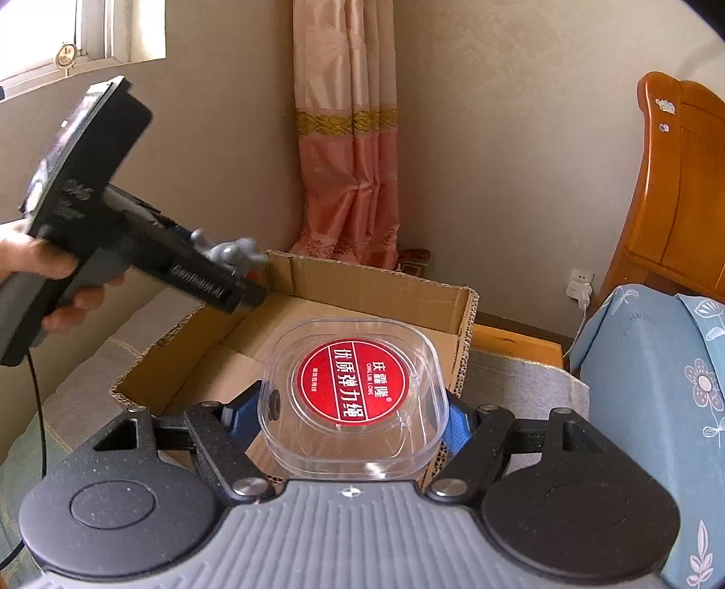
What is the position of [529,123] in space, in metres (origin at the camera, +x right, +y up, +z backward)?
(0.508, 0.537, -0.752)

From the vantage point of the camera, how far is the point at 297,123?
27.54 inches

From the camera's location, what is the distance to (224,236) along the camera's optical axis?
0.658m

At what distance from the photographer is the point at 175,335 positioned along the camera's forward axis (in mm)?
284

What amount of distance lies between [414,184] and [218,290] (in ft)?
3.177

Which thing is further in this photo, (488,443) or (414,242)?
(414,242)

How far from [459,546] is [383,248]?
35.62 inches

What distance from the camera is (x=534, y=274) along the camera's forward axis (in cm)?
101.3

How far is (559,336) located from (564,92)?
0.850 meters

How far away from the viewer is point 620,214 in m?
0.757

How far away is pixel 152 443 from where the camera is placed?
0.217ft

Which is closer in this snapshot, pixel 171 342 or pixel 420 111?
pixel 171 342

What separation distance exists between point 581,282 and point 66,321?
121.8 cm

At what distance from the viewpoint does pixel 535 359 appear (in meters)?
0.350

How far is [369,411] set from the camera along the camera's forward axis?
0.117m

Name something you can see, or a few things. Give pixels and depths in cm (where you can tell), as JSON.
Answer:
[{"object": "clear plastic case", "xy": [354, 390]}, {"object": "cardboard box", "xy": [408, 295], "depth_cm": 36.1}]

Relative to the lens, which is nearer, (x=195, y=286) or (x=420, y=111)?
(x=195, y=286)

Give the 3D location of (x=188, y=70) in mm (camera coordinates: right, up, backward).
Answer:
(-277, 410, -414)
